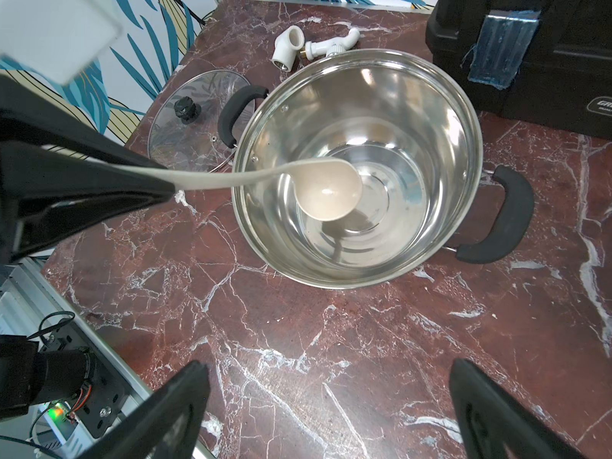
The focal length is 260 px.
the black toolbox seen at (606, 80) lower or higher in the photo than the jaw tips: higher
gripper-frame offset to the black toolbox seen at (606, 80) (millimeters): right by 270; up by 93; forward by 221
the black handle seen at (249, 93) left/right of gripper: left
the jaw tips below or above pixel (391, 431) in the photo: above
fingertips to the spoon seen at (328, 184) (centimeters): 24
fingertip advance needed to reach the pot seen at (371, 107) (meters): 0.30
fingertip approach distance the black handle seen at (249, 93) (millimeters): 299
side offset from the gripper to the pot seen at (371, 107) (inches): right by 2
